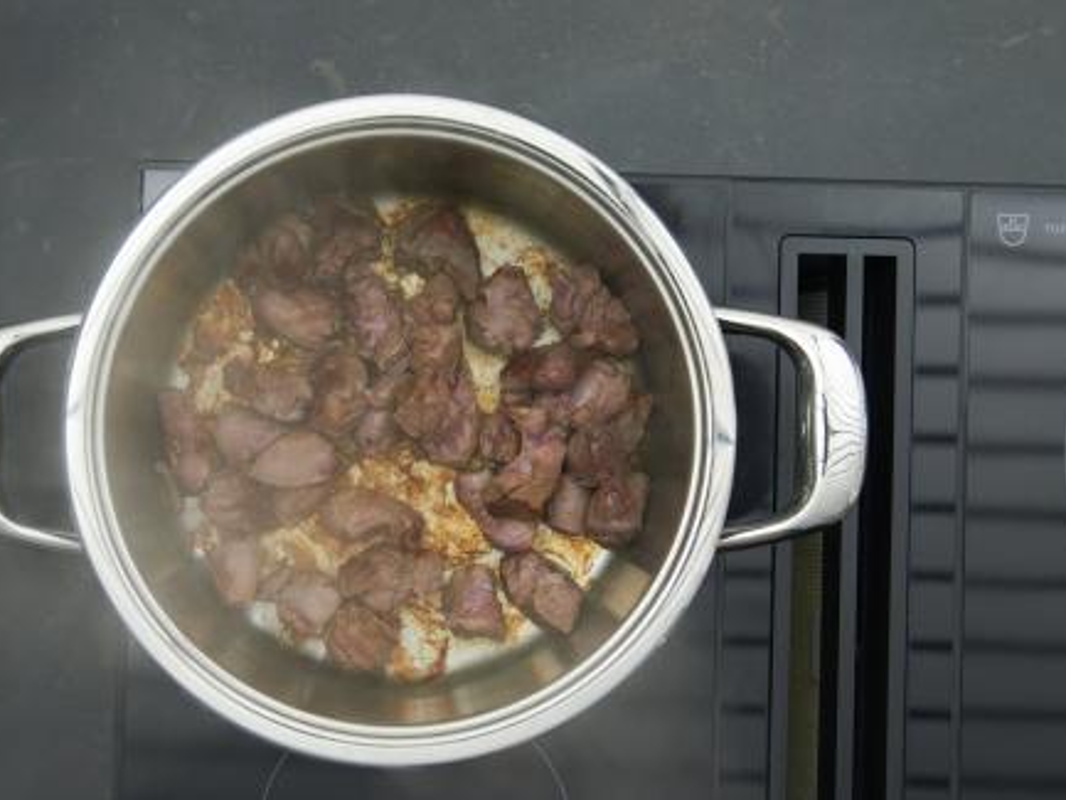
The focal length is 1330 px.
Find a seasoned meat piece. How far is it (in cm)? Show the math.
Location: (370, 518)
Endpoints: (323, 508), (422, 525)
Size in pixels = sqrt((422 - 323)^2 + (525 - 508)^2) = 100 px
True size: about 4.4 cm
Distance = focal length * true size / size in pixels = 1330 * 4.4 / 100 = 58.5 cm
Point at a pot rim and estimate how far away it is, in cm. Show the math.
Location: (582, 673)
Endpoints: (355, 761), (459, 102)
Size in pixels = sqrt((459 - 355)^2 + (761 - 102)^2) = 667 px
True size: about 25.3 cm
Distance = focal length * true size / size in pixels = 1330 * 25.3 / 667 = 50.4 cm
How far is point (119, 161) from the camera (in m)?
0.65
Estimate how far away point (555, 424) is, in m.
0.59
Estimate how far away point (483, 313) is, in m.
0.59
